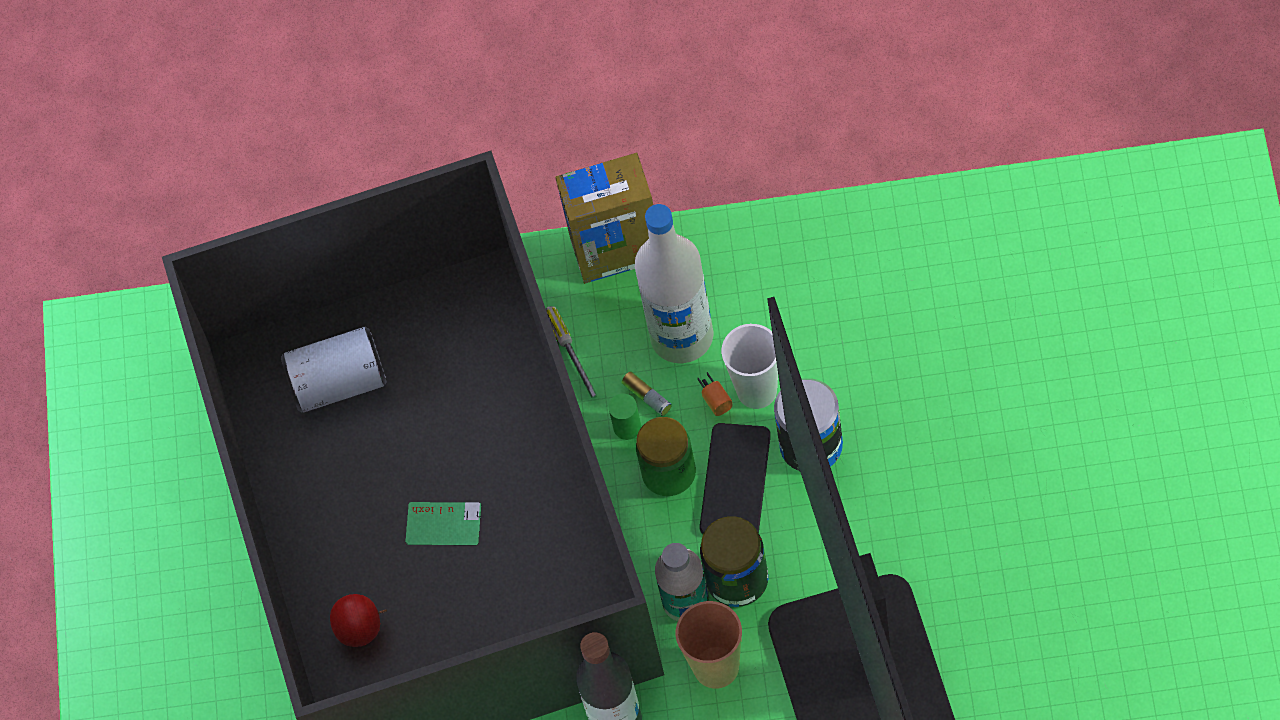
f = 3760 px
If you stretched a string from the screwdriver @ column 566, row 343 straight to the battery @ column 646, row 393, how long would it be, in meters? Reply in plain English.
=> The 3D distance between the screwdriver @ column 566, row 343 and the battery @ column 646, row 393 comes to 0.12 m.
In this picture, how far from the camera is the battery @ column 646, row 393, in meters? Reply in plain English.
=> The battery @ column 646, row 393 sits 4.43 m from the camera.
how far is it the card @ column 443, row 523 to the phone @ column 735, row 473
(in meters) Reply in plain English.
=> The distance from the card @ column 443, row 523 to the phone @ column 735, row 473 is 0.35 m.
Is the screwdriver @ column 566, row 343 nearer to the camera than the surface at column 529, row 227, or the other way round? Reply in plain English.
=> Comparing the surface at column 529, row 227 with the screwdriver @ column 566, row 343, the nearer to the camera is the screwdriver @ column 566, row 343.
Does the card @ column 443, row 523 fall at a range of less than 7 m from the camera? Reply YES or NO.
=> YES
